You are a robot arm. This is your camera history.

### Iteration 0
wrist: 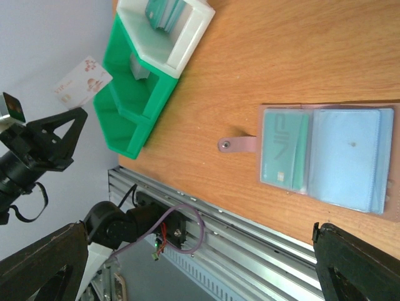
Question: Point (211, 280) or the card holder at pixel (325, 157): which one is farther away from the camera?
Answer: point (211, 280)

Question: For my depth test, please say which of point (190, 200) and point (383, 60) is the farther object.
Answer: point (190, 200)


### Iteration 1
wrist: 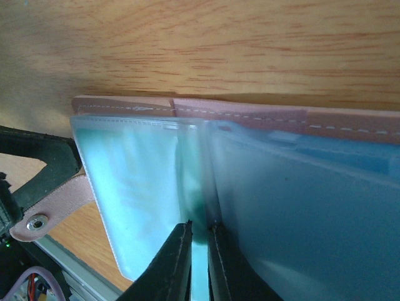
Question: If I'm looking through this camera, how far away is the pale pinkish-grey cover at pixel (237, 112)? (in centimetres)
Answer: 6.9 cm

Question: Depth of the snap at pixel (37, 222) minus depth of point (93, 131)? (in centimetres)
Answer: 2.3 cm


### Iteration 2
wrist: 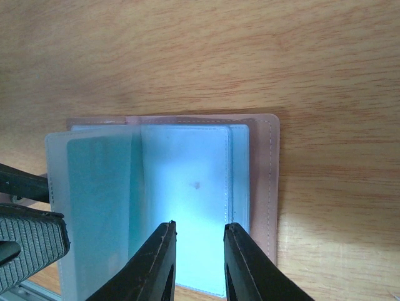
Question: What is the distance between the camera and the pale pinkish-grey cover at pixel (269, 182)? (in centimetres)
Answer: 12.8 cm

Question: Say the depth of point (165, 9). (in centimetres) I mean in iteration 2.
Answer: 14.5 cm

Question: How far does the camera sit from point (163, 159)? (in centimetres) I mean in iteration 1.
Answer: 8.6 cm

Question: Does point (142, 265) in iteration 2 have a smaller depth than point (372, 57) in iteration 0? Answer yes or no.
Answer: yes

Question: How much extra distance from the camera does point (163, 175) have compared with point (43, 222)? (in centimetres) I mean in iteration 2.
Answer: 5.8 cm

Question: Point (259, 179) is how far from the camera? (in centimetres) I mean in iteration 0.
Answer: 33.1 cm

